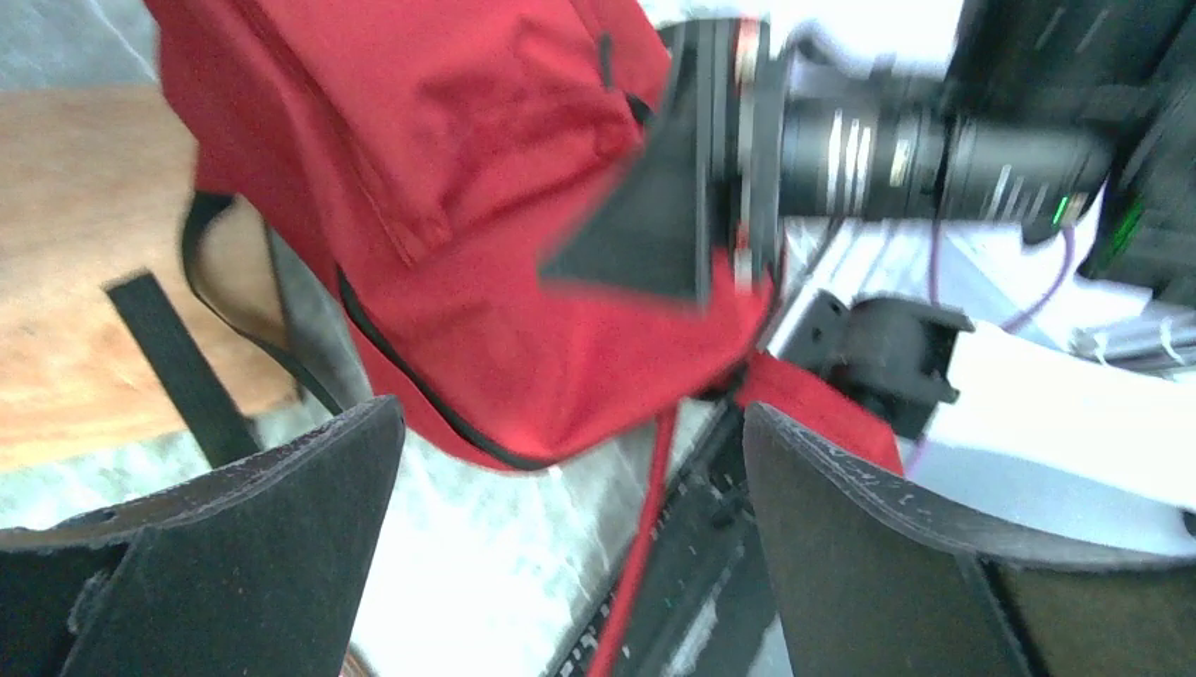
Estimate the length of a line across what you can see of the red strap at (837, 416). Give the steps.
Real size: about 10.4 cm
Opposite edges: (747, 376), (894, 441)
Apparent size = sqrt((894 - 747)^2 + (441 - 376)^2) = 161 px
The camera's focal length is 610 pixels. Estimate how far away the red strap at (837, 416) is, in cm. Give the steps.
Distance = focal length * real size / apparent size = 610 * 10.4 / 161 = 39.4 cm
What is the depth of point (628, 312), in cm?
39.0
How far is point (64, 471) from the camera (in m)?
0.330
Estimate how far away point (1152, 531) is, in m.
0.597
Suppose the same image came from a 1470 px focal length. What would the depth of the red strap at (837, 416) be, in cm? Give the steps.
Distance = focal length * real size / apparent size = 1470 * 10.4 / 161 = 95.0 cm
